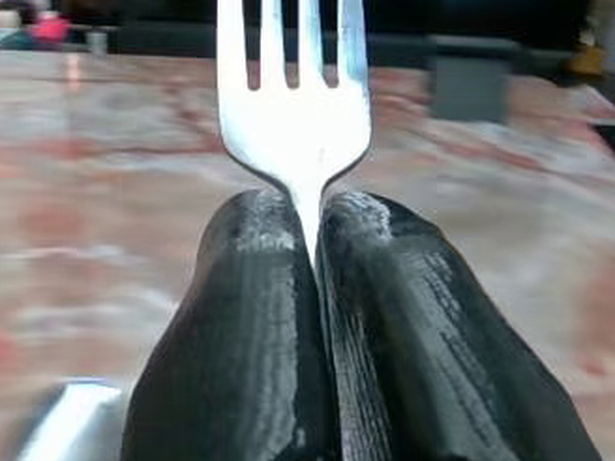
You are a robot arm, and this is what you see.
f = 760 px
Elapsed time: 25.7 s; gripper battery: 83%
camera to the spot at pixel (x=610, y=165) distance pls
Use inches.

22.2 inches

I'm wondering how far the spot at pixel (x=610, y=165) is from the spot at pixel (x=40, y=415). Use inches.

18.1 inches

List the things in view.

In view are a silver fork, two black gripper fingers, a marbled pinkish surface, a blurry shiny object at the lower left, a grey boxy shape at the upper right and a small bright pink or red blur at the upper left.

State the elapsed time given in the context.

The elapsed time is 25.7 s.

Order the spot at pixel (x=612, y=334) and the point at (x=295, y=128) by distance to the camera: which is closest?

The point at (x=295, y=128)

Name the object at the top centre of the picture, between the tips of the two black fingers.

A silver metal fork

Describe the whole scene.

A black two-fingered gripper holds a silver fork upright by its neck, with the tines pointing toward the top of the picture. Behind it is a blurry, marbled surface in pinkish, white and tan tones. The background at the top is dark, with a few indistinct objects.

